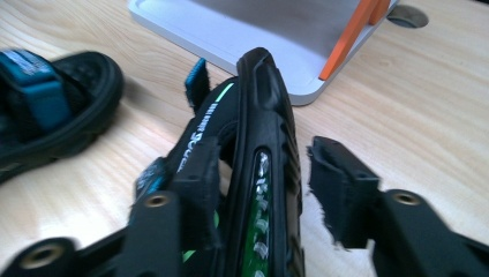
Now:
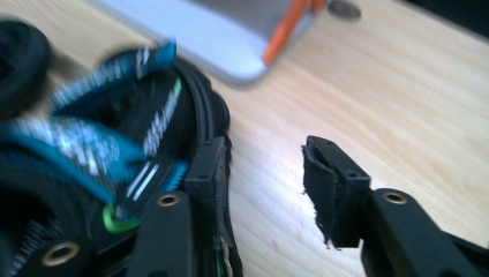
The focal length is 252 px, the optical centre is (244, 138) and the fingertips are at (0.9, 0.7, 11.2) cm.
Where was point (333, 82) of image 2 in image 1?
[399, 97]
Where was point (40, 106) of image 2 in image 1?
[116, 133]
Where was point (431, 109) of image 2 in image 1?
out of view
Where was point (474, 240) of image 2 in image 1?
out of view
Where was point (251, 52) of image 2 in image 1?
[309, 71]
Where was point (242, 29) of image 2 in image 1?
[298, 47]
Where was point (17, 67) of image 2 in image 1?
[95, 94]
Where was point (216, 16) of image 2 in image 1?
[272, 37]
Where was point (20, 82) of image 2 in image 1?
[97, 108]
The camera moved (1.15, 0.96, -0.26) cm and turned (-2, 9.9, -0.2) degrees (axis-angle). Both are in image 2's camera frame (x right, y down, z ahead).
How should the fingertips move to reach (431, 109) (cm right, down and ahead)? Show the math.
Same point in image 1: out of view, so can't triangulate
Estimated depth ≈ 25.0 cm
Right of the camera ≈ 18.9 cm
Down from the camera ≈ -2.9 cm
Offset = (right, down, depth) - fingertips = (18.9, -2.9, 25.0) - (0.9, 0.7, 11.2) = (18.0, -3.6, 13.8) cm
Between the fingers? no
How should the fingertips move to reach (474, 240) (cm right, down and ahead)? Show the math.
Same point in image 1: out of view, so can't triangulate
Estimated depth ≈ 18.4 cm
Right of the camera ≈ 17.0 cm
Down from the camera ≈ 7.5 cm
Offset = (right, down, depth) - fingertips = (17.0, 7.5, 18.4) - (0.9, 0.7, 11.2) = (16.1, 6.8, 7.2) cm
Between the fingers? no
